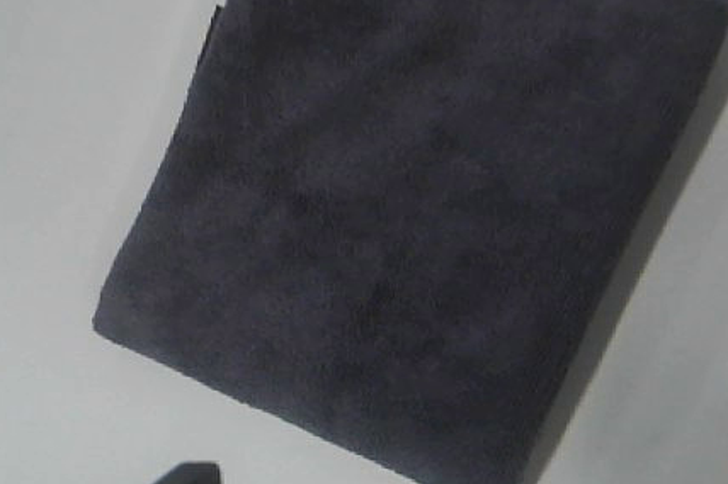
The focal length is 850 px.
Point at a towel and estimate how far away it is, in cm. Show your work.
Position in the image: (420, 206)
Endpoints: (198, 61), (619, 254)
Span in the image = √((619 − 198)² + (254 − 61)²) = 463 px
Physical span ≈ 13.6 cm
Depth = focal length × physical span / span in the image = 850 × 13.6 / 463 = 25.0 cm
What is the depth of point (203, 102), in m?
0.252
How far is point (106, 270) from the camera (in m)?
0.280
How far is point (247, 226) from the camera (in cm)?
25.0
